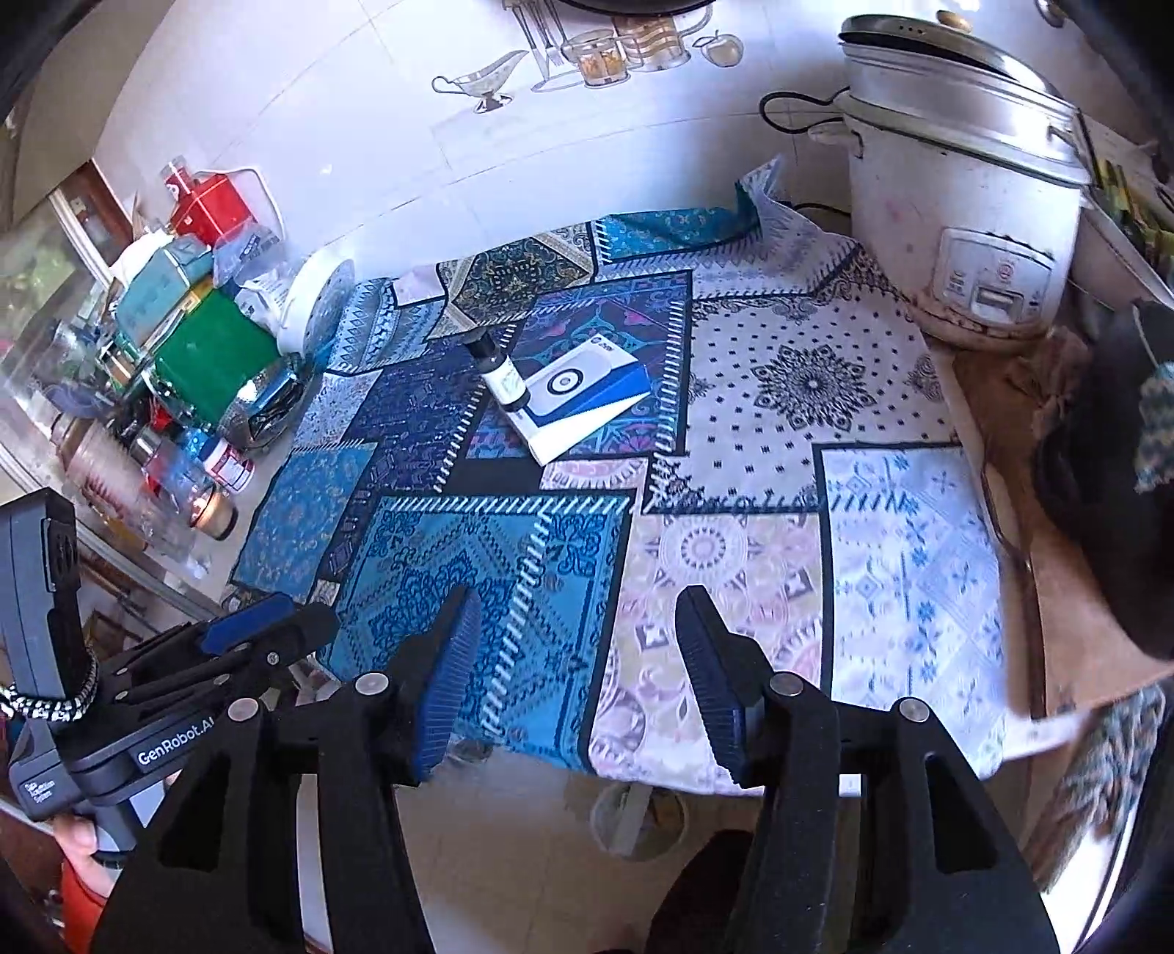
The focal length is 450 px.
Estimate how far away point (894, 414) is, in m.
0.278
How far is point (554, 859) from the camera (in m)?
0.755
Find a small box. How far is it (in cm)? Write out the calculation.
Position in the image: (596, 379)
Edge pixels: (519, 433), (632, 356)
Apparent size = √((632 − 519)² + (433 − 356)²) = 137 px
True size ≈ 11.1 cm
Distance from the camera = focal length × true size ÷ apparent size = 450 × 11.1 ÷ 137 = 36.5 cm
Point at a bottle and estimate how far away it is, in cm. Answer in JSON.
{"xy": [495, 365], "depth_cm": 32.8}
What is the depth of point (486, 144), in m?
0.441
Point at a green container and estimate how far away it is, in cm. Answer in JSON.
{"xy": [213, 352], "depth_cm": 52.7}
